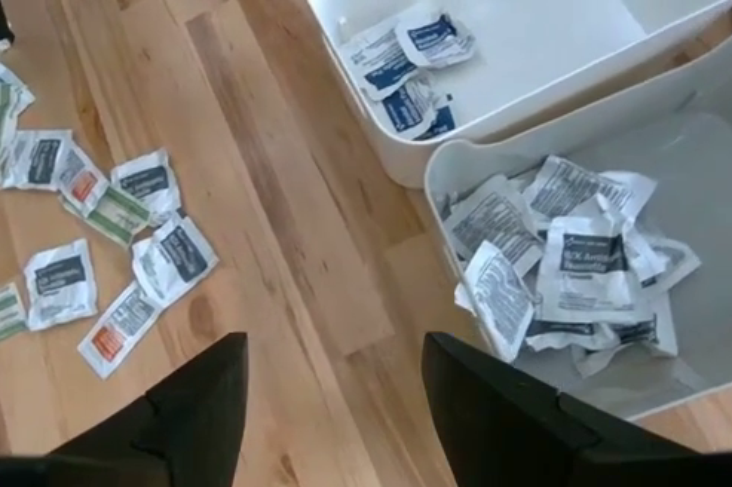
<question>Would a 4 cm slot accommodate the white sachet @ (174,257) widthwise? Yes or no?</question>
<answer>no</answer>
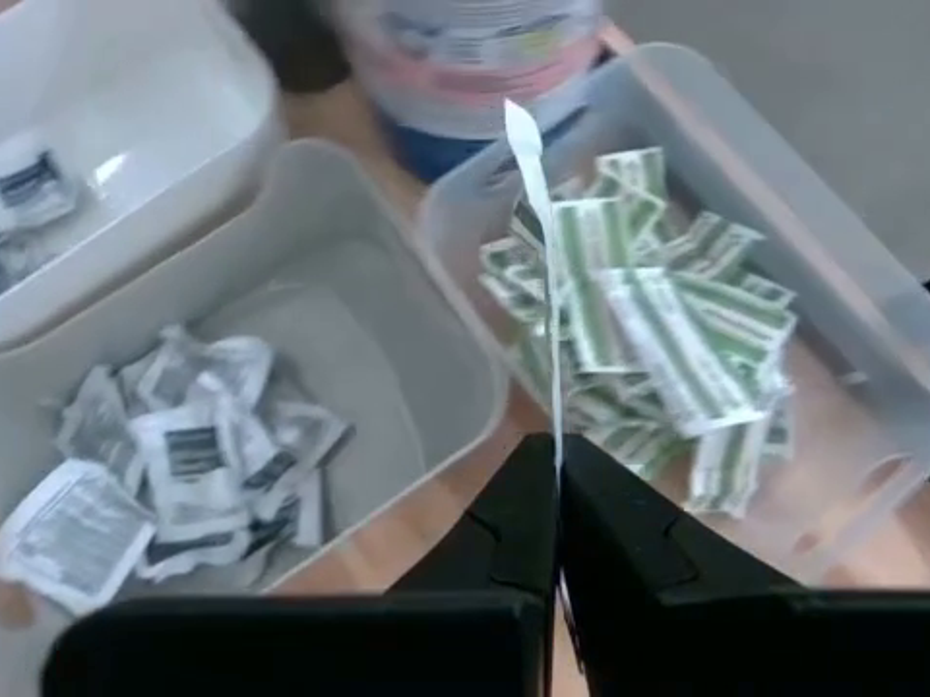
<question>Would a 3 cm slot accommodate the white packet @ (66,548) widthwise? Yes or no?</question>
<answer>no</answer>
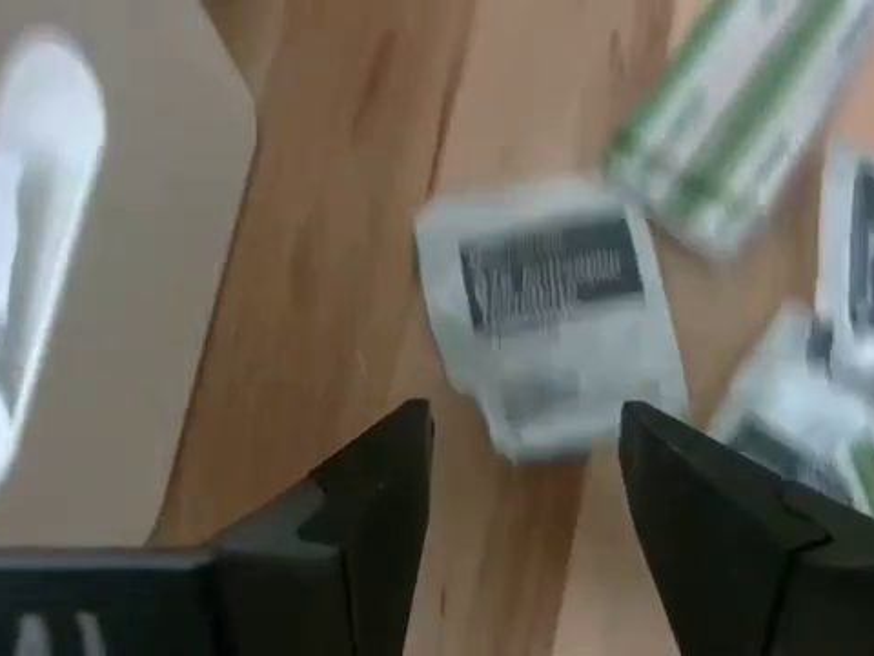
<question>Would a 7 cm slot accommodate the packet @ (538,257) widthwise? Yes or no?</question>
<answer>yes</answer>
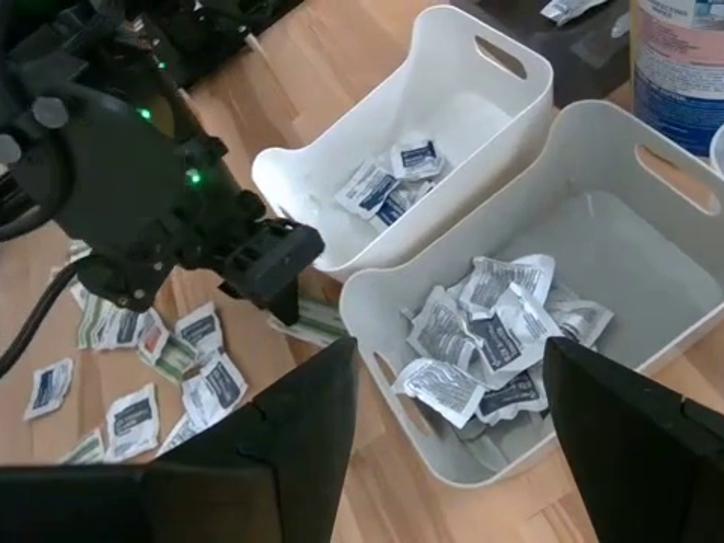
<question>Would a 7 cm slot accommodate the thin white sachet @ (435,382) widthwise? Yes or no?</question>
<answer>yes</answer>
